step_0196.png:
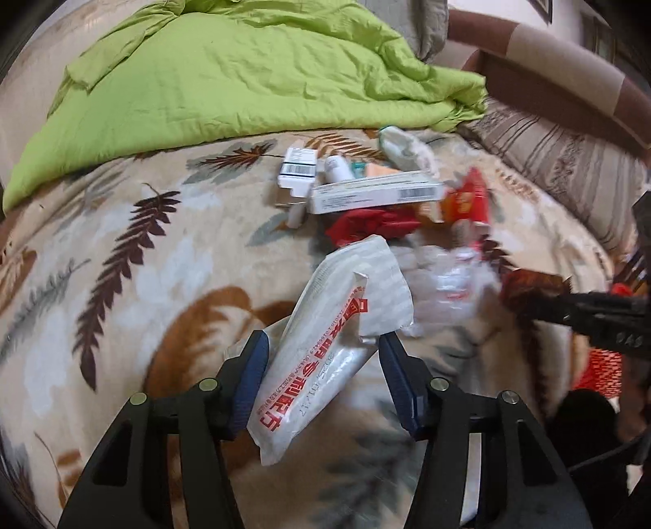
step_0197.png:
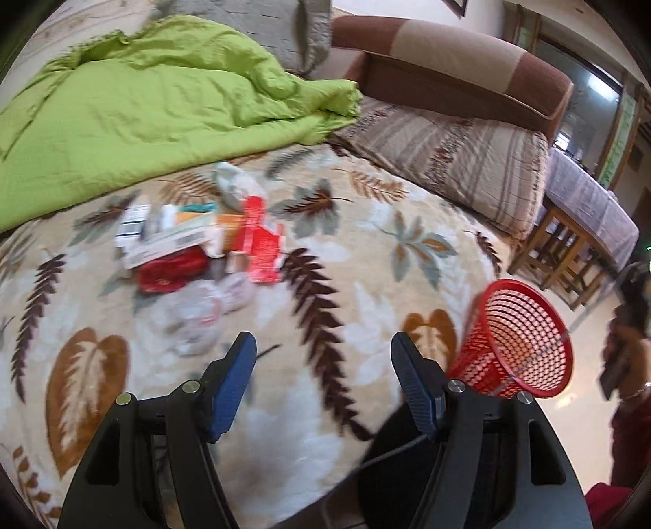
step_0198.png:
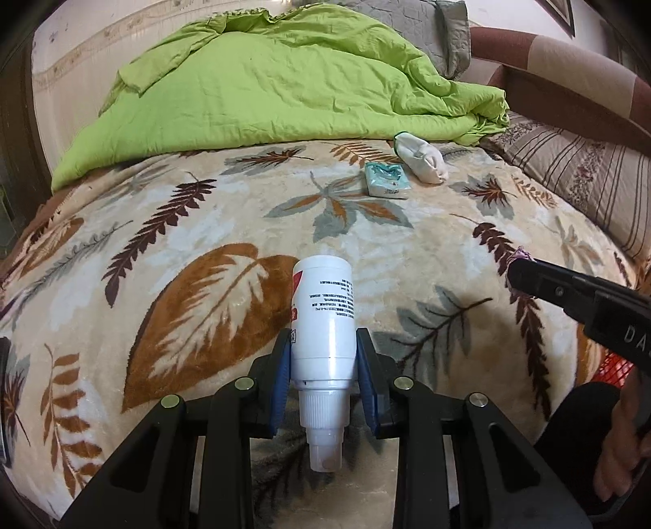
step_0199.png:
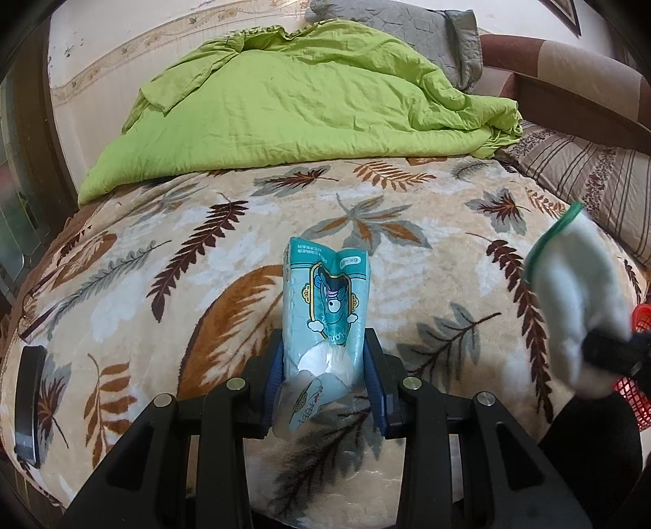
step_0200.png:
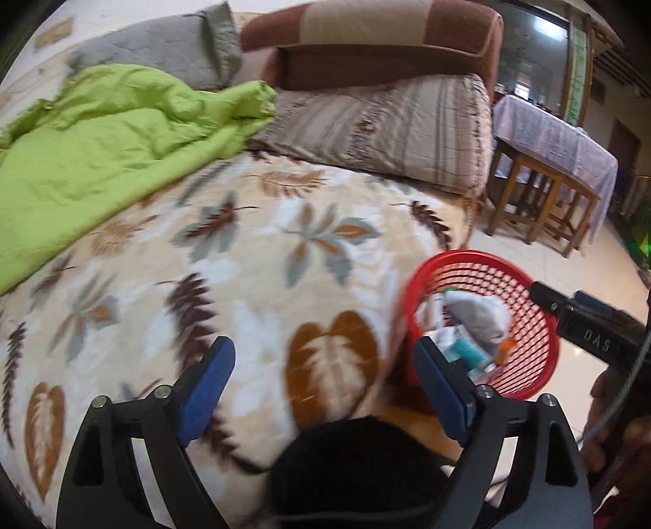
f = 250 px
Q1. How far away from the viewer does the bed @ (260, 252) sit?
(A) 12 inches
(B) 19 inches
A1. (A) 12 inches

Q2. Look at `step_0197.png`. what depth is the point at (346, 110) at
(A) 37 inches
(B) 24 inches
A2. (B) 24 inches

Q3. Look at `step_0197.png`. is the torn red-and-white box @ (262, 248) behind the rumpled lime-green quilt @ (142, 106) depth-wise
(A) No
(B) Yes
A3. (A) No

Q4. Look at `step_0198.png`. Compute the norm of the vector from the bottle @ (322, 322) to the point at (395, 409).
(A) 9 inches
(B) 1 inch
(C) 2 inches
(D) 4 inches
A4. (C) 2 inches

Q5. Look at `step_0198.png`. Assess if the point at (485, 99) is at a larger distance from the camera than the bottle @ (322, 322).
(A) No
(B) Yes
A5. (B) Yes

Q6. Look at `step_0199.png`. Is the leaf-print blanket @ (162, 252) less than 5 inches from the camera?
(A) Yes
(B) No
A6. (B) No

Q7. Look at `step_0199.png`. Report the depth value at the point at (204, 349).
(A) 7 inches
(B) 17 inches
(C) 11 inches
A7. (A) 7 inches

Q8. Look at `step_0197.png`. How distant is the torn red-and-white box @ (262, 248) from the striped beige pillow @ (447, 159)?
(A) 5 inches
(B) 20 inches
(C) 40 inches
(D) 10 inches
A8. (B) 20 inches

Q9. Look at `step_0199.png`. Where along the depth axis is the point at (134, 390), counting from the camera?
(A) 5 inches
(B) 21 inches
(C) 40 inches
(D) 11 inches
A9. (A) 5 inches

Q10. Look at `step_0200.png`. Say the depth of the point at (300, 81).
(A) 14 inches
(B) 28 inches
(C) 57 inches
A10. (B) 28 inches

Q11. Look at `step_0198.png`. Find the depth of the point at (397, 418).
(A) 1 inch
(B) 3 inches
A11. (B) 3 inches

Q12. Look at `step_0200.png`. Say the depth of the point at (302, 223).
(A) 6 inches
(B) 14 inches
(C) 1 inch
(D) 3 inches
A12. (B) 14 inches

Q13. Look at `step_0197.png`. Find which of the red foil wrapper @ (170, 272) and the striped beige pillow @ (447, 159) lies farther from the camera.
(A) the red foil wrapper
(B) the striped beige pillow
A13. (B) the striped beige pillow

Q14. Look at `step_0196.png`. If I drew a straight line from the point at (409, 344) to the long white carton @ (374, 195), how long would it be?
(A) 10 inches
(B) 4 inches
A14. (B) 4 inches

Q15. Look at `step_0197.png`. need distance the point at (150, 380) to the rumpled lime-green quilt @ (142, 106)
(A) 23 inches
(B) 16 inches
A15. (A) 23 inches

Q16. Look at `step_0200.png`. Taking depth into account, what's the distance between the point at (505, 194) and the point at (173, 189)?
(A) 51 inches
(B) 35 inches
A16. (A) 51 inches

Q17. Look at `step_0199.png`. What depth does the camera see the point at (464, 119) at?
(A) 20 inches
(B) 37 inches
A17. (A) 20 inches

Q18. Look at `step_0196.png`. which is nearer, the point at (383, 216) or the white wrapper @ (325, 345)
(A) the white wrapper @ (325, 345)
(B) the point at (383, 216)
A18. (A) the white wrapper @ (325, 345)

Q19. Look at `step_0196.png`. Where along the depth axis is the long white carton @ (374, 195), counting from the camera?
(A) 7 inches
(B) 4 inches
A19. (A) 7 inches

